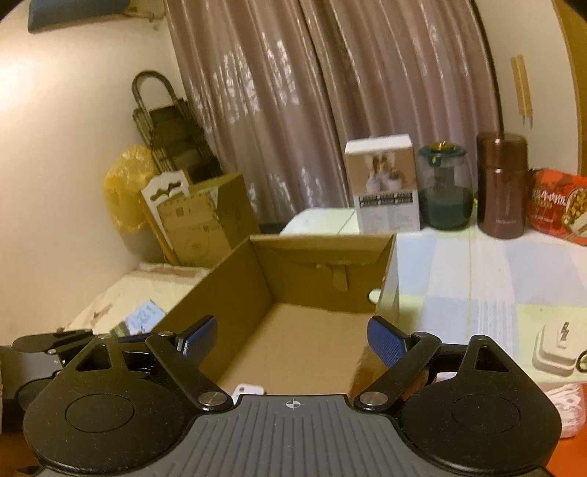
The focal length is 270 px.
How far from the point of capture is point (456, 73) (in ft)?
3.062

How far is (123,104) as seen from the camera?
133.4 centimetres

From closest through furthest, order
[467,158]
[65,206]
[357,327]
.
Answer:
[357,327]
[467,158]
[65,206]

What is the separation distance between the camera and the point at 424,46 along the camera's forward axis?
36.26 inches

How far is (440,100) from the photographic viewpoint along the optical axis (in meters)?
1.035

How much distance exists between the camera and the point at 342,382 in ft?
0.978

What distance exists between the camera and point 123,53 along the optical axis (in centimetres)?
122.2

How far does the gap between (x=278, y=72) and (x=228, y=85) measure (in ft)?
1.255

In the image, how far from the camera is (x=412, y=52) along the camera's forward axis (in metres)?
0.979

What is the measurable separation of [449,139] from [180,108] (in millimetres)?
1772

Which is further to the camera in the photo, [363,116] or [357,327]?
[363,116]

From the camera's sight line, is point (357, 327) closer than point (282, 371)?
No

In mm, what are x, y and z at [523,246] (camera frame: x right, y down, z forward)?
(439, -13, 384)

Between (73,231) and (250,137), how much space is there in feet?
4.074

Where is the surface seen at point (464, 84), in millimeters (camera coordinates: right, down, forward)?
(848, -831, 962)

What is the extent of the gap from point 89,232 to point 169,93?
1.157 metres

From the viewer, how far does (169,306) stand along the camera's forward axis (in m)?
1.058

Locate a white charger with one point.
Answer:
[557,345]
